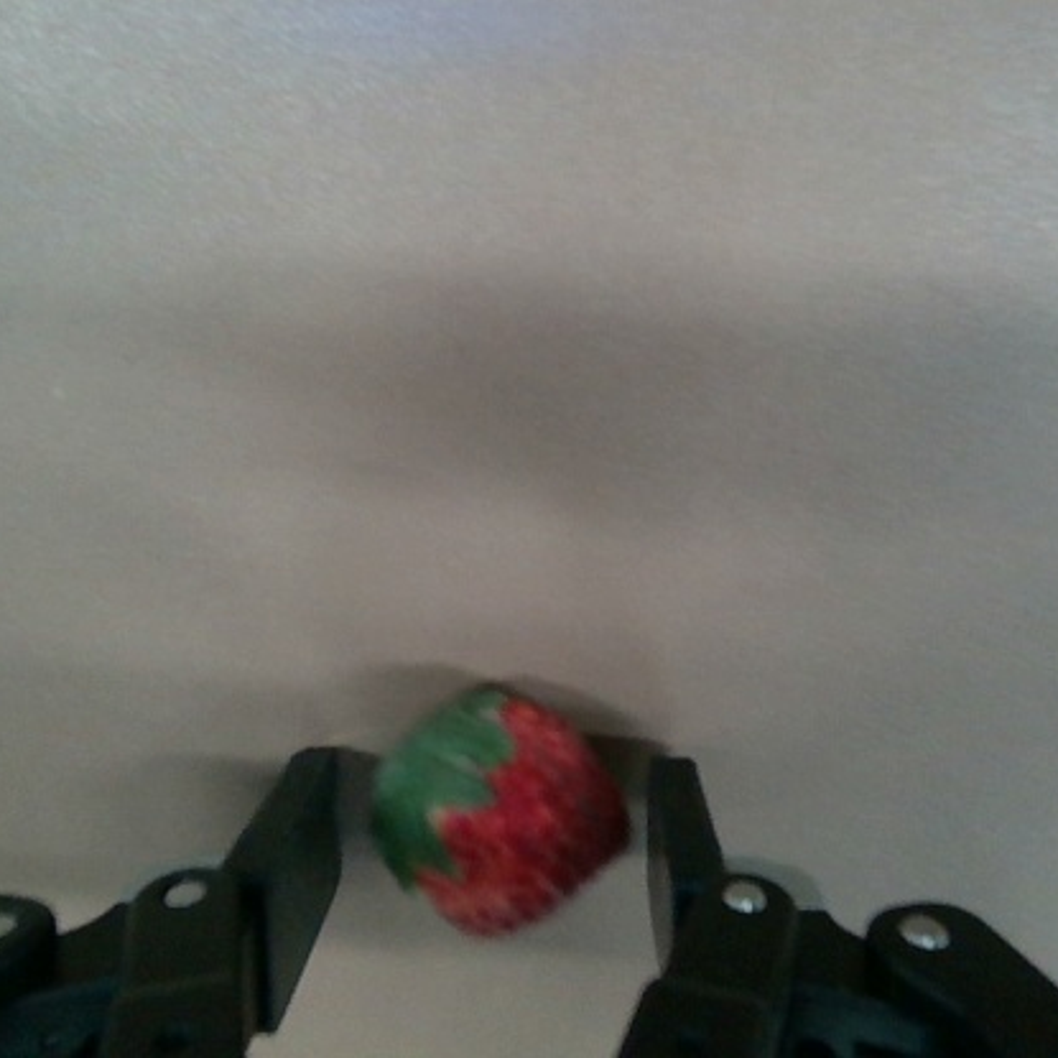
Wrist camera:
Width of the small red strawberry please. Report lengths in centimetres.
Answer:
3.1 cm
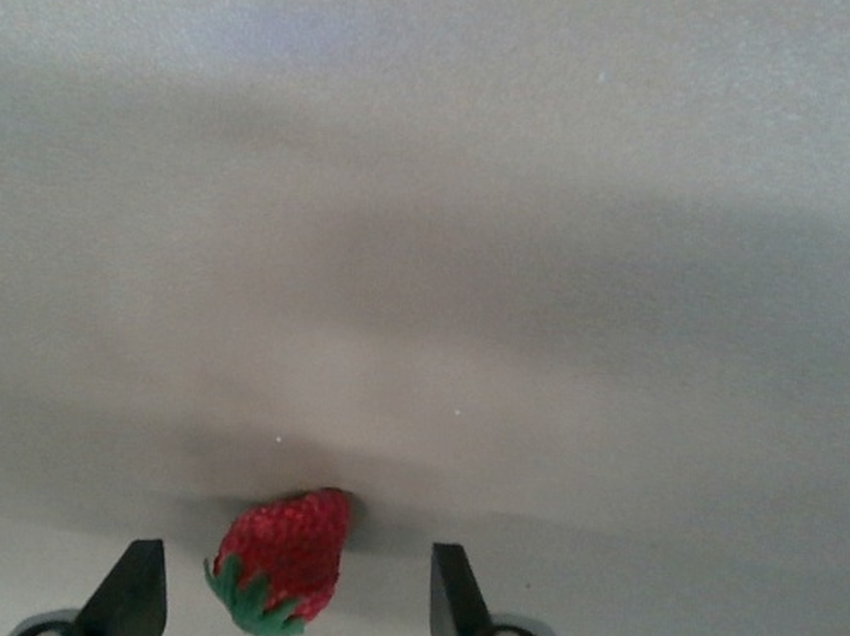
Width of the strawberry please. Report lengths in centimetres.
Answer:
3.0 cm
